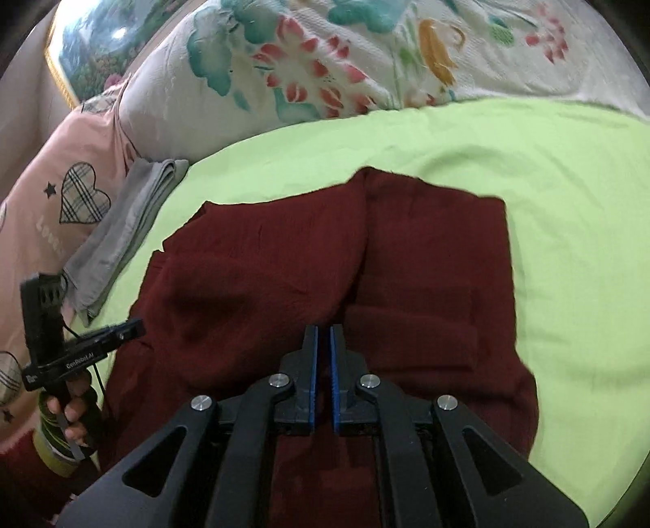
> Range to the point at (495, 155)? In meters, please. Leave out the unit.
0.208
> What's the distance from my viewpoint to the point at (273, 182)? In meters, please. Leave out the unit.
0.357
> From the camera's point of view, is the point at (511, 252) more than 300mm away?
no
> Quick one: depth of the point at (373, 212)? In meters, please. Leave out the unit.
0.228
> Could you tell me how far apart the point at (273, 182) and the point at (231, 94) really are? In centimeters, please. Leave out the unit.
25.9
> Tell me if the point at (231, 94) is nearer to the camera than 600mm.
yes
